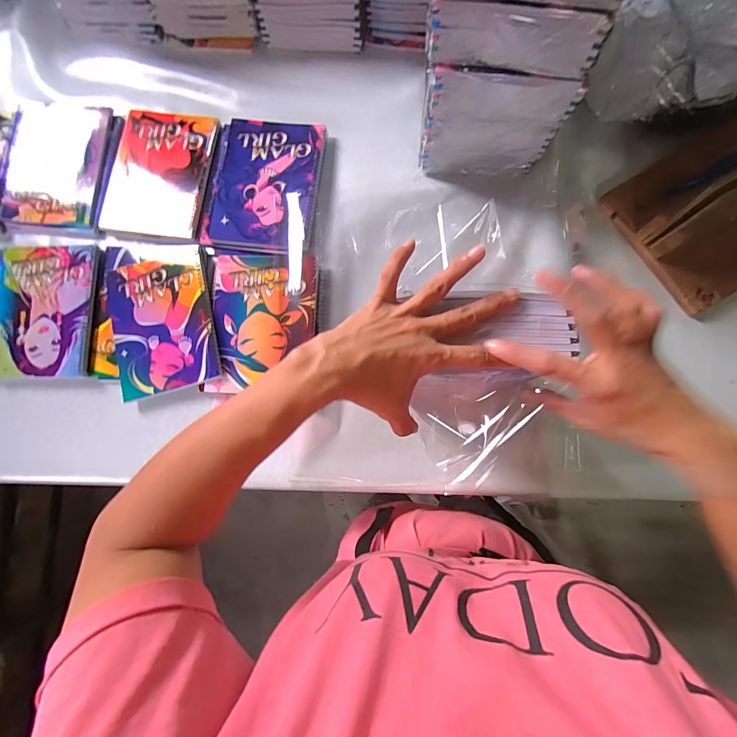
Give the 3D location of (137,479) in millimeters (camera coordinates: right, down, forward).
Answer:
(-168, 81, 250)

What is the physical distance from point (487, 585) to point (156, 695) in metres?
0.20

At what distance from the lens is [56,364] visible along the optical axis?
486 millimetres

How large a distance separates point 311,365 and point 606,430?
0.22 meters

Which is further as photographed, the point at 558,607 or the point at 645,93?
the point at 645,93

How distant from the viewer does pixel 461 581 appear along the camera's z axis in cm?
24.2

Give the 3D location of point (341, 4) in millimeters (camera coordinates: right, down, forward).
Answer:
(-37, -508, 480)

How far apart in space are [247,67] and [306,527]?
4.081 ft

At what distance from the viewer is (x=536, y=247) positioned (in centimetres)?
48.3

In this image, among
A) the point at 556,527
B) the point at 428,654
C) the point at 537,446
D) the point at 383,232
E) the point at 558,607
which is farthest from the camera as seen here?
the point at 556,527

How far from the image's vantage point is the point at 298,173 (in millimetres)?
506

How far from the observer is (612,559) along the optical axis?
1214 mm

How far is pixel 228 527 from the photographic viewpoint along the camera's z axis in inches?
47.55

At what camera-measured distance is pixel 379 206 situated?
0.51m

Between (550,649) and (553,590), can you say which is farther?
(553,590)

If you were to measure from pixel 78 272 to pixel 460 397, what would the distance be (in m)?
0.58

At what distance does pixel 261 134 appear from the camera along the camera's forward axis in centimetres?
51.7

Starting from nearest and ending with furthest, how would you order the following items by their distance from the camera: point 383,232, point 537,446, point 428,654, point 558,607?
point 428,654 → point 558,607 → point 537,446 → point 383,232

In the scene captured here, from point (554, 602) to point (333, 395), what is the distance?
0.19 meters

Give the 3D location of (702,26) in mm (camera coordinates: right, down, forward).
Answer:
(366, -375, 376)

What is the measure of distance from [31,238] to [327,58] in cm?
53.4

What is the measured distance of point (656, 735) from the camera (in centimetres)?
15.1
